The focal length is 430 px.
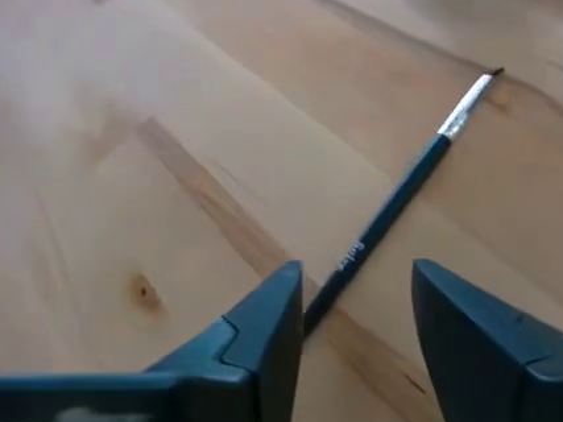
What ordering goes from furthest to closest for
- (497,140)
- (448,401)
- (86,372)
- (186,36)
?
(186,36), (86,372), (497,140), (448,401)

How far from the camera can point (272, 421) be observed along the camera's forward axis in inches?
2.70

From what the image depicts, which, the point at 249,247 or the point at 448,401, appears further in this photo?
the point at 249,247

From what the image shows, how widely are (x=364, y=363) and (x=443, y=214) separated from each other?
55 millimetres

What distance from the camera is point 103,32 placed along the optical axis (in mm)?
240

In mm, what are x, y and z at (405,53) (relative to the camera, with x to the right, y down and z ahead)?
(50, -64, 168)

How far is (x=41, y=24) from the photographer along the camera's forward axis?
0.868 feet

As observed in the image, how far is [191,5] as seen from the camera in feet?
0.737

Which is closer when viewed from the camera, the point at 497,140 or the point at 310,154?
the point at 497,140

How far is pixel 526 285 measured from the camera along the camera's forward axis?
4.78 inches

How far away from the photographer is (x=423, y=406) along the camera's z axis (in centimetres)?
11.9

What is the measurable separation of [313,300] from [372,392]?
34 mm

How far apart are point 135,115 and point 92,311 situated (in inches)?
3.55

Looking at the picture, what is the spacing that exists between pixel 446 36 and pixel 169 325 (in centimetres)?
15.3

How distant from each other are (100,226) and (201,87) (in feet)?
0.244

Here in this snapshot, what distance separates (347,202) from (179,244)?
0.066 m

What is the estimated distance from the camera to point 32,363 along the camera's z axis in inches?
6.74

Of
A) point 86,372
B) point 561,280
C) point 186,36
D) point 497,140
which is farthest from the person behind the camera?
point 186,36

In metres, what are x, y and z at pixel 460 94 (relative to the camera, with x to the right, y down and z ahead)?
(0.066, -0.043, 0.153)

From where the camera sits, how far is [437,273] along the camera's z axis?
0.091m

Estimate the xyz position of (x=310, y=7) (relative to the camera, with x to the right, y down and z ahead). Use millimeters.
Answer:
(14, -94, 196)

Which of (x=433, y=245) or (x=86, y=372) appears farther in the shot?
(x=86, y=372)

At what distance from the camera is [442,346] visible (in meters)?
0.083
